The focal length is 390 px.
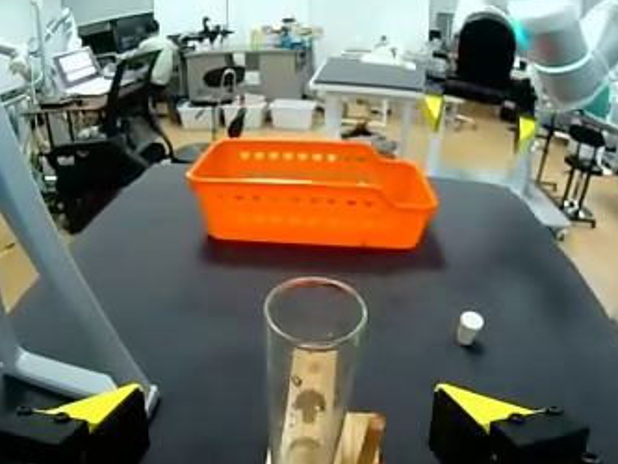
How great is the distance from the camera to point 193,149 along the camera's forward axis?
1990 millimetres

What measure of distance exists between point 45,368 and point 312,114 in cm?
357.6

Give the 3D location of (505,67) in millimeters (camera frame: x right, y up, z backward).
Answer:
(229, 190, -387)

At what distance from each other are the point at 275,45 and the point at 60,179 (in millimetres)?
2814

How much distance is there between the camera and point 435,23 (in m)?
4.521

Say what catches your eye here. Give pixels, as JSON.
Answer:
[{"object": "test tube", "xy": [314, 398]}]

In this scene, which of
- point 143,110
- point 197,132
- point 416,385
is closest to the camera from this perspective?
point 416,385

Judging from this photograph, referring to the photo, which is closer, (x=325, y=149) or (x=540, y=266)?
(x=540, y=266)

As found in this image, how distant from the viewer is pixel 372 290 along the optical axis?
16.20 inches

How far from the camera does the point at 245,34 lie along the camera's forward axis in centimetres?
468.4

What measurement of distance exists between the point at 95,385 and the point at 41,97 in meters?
2.749

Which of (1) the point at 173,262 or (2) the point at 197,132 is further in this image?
(2) the point at 197,132

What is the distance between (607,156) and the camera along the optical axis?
3.474 metres

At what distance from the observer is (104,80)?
1908mm

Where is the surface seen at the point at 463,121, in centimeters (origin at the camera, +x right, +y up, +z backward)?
(182.0, 130.4, -427.3)

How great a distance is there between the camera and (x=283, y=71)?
355.2cm

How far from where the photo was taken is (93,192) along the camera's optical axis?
1548mm
